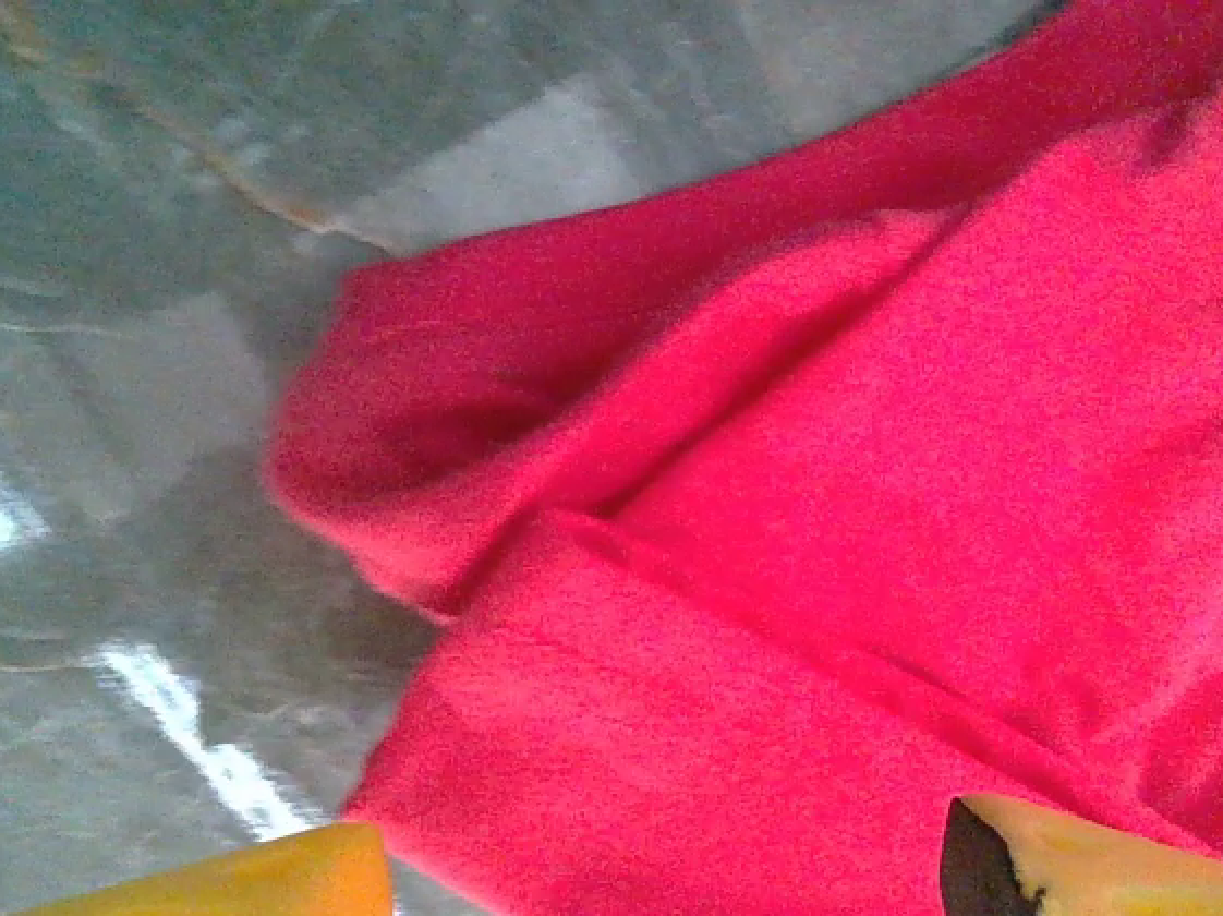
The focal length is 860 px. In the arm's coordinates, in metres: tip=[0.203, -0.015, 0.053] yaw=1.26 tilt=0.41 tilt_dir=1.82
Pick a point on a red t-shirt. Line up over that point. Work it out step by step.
Red t-shirt: at (685, 829)
Going straight down, the gripper lands at: (601, 741)
Gap right in the image ~ 0.012 m
Gap up in the image ~ -0.017 m
Image right, in the arm's axes = (cos(yaw), sin(yaw)) = (cos(1.26), sin(1.26)) = (0.306, 0.952)
Image up, in the arm's axes = (-sin(yaw), cos(yaw)) = (-0.952, 0.306)
Move = gap right * image right + gap up * image up = 0.012 * (0.306, 0.952) + (-0.017) * (-0.952, 0.306) = (0.020, 0.006) m
Target = tip + move = (0.203, -0.015) + (0.020, 0.006) = (0.223, -0.009) m
Distance to move = sqrt(0.020**2 + 0.006**2) = 0.021 m
Lined up before moving (within 0.02 m)? 0.021 >= 0.02, so no
